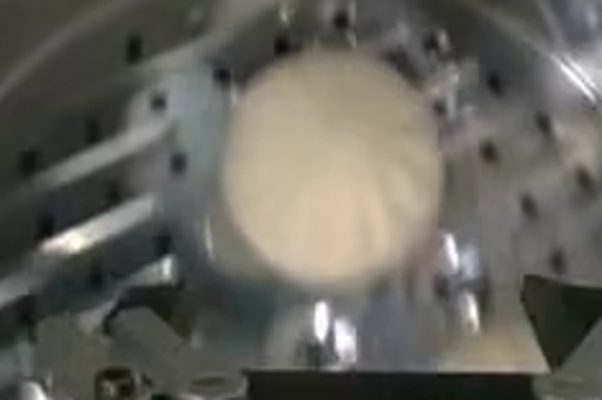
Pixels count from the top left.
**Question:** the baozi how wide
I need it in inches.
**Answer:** 2.8

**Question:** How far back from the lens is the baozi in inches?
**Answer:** 10.3

